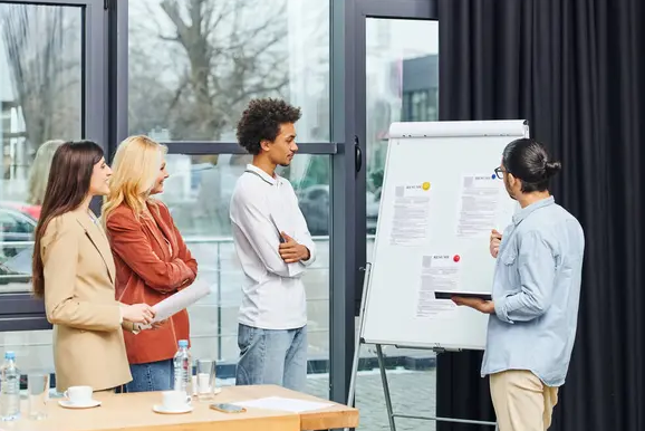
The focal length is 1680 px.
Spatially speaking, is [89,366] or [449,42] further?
[449,42]

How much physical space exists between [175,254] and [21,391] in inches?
62.6

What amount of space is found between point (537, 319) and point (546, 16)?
2.37 metres

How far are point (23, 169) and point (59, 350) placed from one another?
5.68 feet

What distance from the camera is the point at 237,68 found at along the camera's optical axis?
7.64 m

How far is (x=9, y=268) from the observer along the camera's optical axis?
7.01 metres

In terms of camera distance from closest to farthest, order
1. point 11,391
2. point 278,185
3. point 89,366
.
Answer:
1. point 11,391
2. point 89,366
3. point 278,185

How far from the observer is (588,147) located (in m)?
7.97

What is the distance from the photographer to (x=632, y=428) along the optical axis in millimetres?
8112

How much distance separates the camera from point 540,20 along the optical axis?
26.2 feet

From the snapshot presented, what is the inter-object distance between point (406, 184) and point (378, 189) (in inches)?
34.0

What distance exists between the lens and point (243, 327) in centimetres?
660

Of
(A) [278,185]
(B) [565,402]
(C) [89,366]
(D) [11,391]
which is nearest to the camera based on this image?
(D) [11,391]

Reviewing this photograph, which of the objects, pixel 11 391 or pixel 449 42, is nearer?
pixel 11 391

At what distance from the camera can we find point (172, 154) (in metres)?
7.45

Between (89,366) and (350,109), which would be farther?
(350,109)

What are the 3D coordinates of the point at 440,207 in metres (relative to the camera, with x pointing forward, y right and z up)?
(7.10, 0.50, 0.04)

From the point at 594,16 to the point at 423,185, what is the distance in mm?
1572

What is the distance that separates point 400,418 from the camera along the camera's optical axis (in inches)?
323

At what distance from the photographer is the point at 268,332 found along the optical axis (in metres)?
6.50

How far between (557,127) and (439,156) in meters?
1.00

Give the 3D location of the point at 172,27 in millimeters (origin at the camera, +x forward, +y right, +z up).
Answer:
(7463, -668, 837)

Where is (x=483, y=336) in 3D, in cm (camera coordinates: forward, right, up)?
(682, 66, -49)
